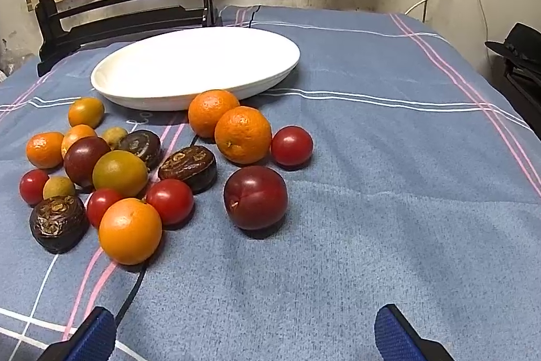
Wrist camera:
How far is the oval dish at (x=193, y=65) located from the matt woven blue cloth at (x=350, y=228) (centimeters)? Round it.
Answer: 32 centimetres.
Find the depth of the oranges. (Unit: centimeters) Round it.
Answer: 22 centimetres.
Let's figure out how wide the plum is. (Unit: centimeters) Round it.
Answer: 4 centimetres.
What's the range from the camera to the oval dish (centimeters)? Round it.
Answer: 39 centimetres.
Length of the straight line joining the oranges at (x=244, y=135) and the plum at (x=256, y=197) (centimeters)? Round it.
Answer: 6 centimetres.
